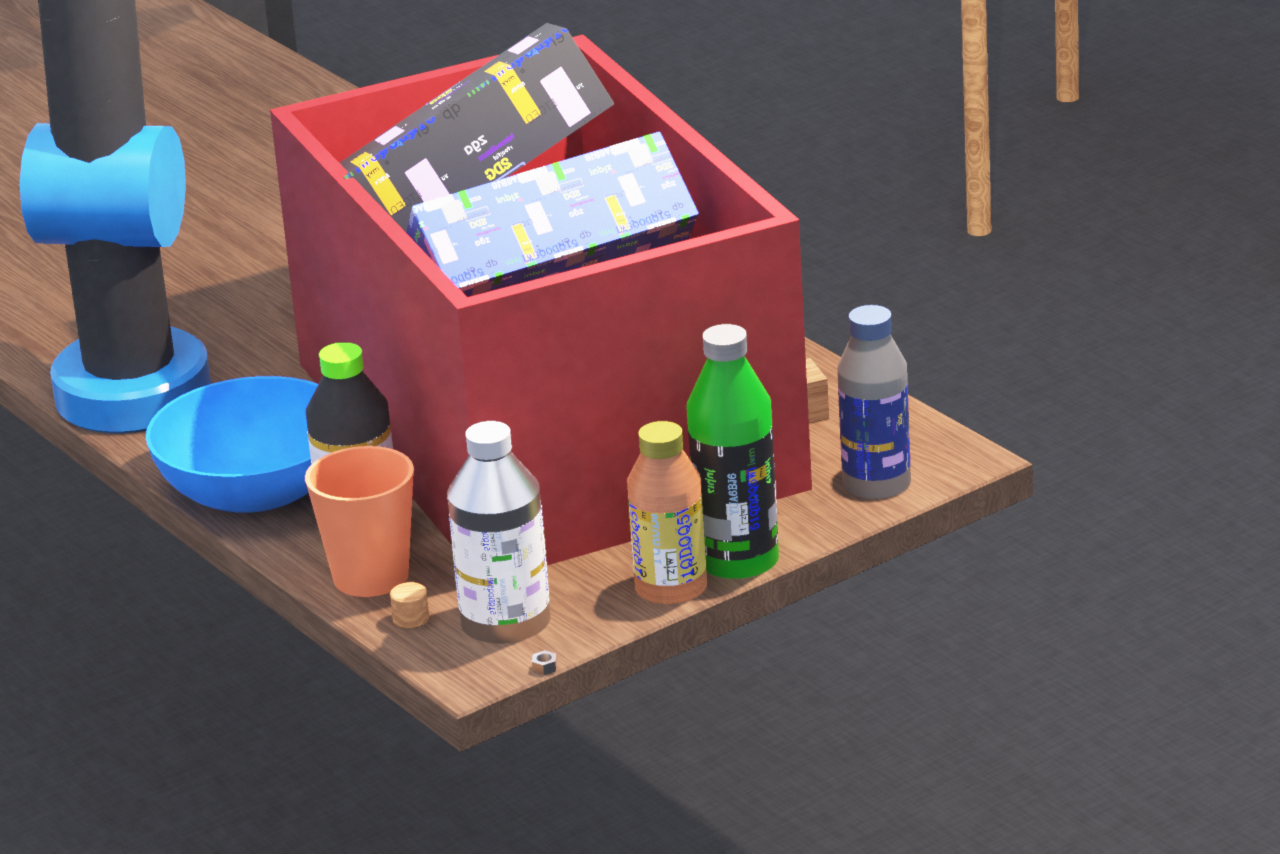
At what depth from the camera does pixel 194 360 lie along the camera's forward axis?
10.189 feet

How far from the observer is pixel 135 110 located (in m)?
3.01

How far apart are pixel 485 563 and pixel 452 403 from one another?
12.8 centimetres

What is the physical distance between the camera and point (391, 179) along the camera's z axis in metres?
2.95

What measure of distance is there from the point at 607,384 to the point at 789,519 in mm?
181

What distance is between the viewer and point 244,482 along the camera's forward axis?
2907mm

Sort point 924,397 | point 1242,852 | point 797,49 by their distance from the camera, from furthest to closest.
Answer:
point 797,49 → point 924,397 → point 1242,852

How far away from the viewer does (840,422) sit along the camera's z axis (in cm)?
291.7

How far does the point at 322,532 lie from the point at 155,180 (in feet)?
1.11

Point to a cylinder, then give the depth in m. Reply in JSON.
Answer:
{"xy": [409, 605], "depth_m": 2.800}

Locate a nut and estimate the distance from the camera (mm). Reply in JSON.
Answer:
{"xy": [544, 662], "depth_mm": 2744}

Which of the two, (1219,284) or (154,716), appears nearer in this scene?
(154,716)

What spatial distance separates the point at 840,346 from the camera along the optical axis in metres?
4.47

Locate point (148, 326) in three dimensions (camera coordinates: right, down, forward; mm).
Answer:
(-375, -77, 3072)

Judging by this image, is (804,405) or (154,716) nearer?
(804,405)

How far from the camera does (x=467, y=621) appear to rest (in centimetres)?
279.1

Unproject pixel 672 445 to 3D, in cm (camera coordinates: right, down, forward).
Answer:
(2.2, 1.3, 276.9)

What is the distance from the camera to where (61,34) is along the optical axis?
2968mm

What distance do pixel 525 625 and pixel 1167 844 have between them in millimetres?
1022
